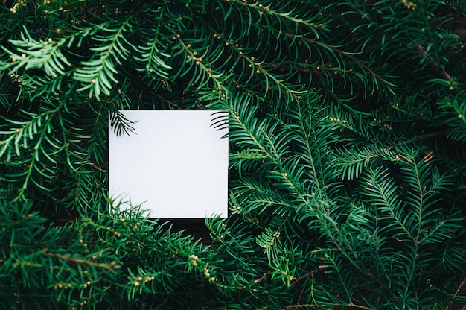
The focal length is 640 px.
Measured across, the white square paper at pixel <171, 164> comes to 10 centimetres.
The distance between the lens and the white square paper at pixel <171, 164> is 53 centimetres.
